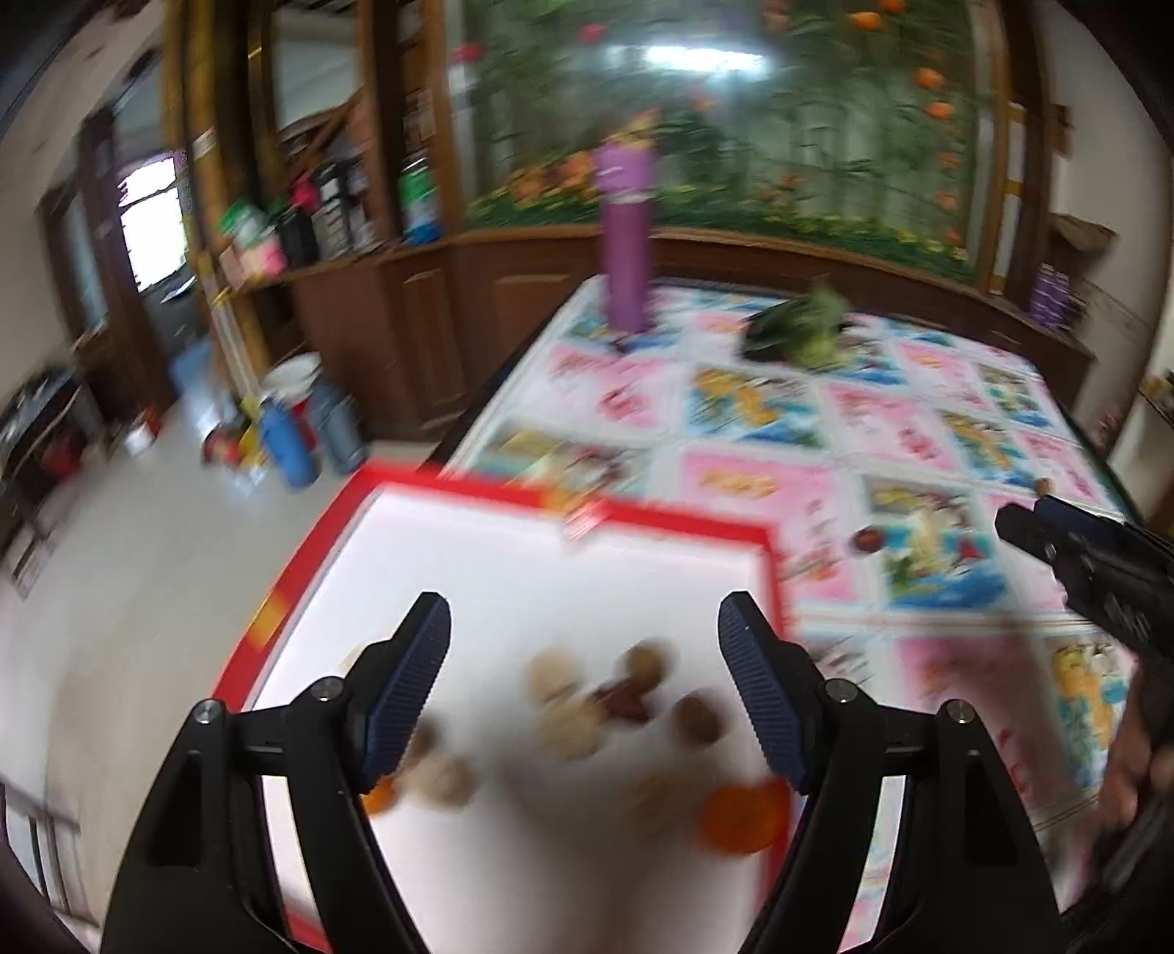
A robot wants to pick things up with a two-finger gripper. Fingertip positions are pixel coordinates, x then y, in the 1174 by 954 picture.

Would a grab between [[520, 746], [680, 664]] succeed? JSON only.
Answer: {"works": true}

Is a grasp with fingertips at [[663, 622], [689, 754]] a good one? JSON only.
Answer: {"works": false, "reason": "slips"}

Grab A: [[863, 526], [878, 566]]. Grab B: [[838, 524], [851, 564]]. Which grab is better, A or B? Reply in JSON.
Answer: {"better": "A", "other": "slips"}

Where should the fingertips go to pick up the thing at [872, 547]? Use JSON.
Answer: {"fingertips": [[853, 522], [875, 569]]}

